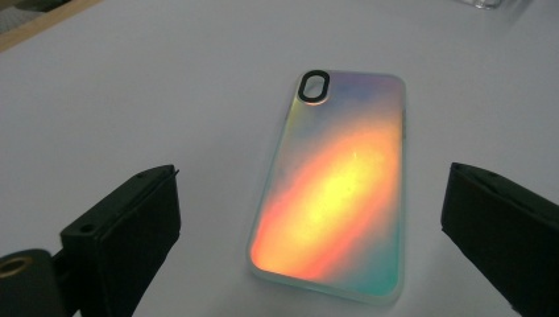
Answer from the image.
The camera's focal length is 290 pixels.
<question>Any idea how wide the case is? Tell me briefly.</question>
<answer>Roughly 7.6 centimeters.</answer>
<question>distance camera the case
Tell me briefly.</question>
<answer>16.3 centimeters, roughly.</answer>
